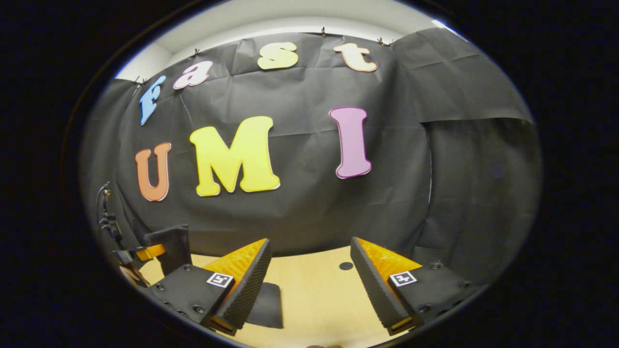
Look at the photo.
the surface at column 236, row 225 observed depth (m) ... 0.539
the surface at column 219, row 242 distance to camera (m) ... 0.533
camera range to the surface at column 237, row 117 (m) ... 0.515
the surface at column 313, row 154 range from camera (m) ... 0.552
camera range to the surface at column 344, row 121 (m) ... 0.543
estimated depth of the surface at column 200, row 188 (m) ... 0.505
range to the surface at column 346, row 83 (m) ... 0.540
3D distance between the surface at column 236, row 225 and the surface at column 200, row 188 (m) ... 0.222
